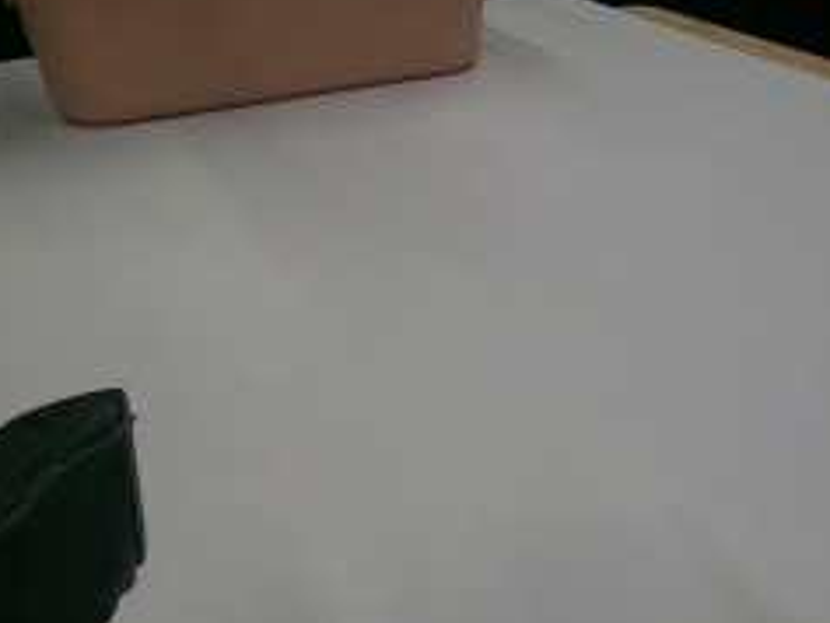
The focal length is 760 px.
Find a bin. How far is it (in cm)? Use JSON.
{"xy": [243, 33], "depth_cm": 39.0}
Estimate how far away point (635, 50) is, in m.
0.50
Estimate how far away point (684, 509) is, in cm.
17.9
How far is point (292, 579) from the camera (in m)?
0.16
